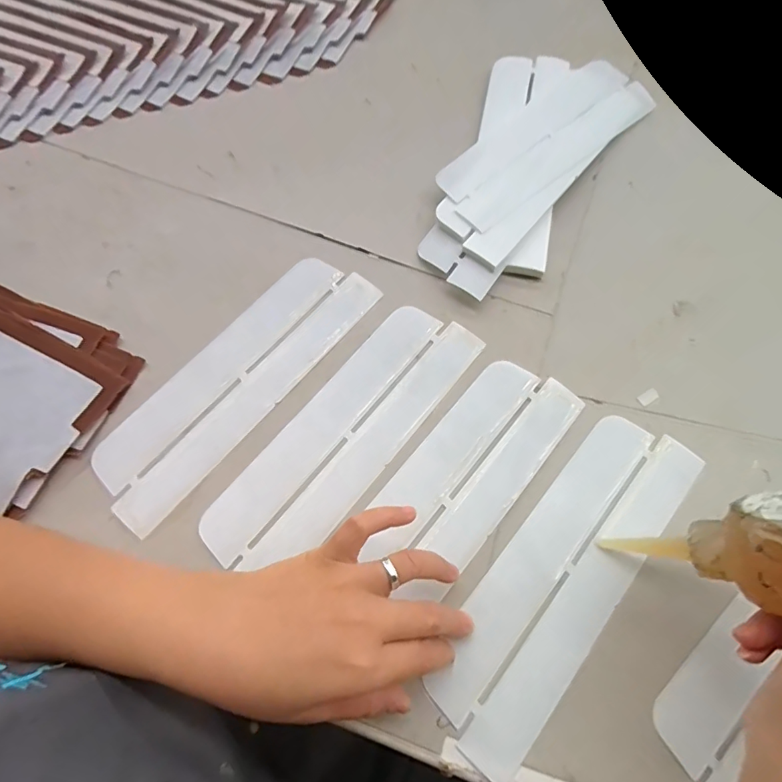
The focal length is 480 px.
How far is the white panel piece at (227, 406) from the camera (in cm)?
33.6
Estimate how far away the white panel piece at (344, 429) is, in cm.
32.2
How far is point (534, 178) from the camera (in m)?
0.391
